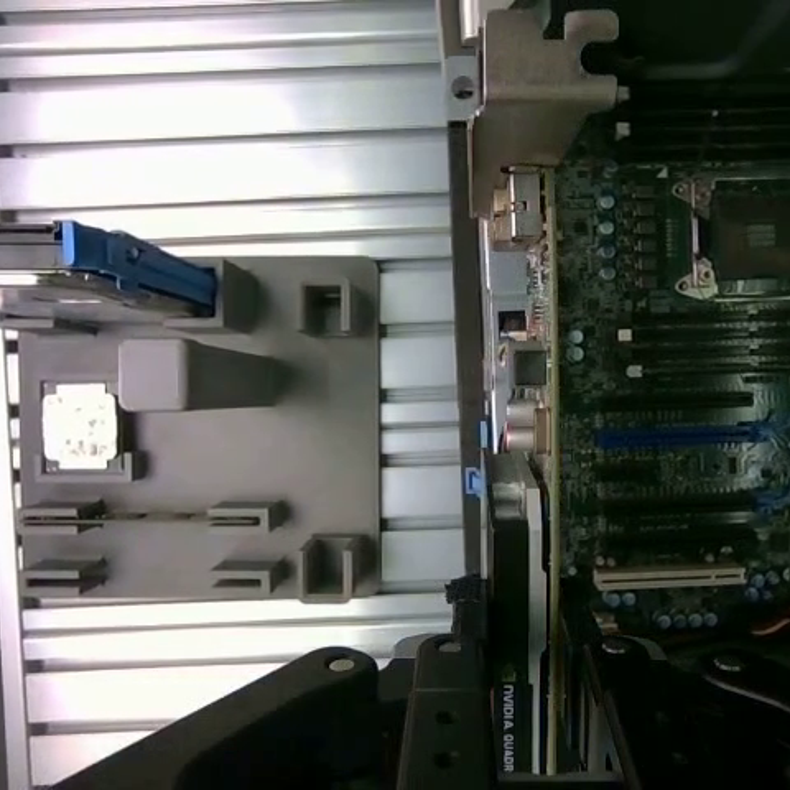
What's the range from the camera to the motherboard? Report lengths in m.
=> roughly 0.380 metres
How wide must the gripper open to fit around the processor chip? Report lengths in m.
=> roughly 0.045 metres
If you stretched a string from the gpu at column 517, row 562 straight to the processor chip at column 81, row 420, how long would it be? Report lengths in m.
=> roughly 0.341 metres
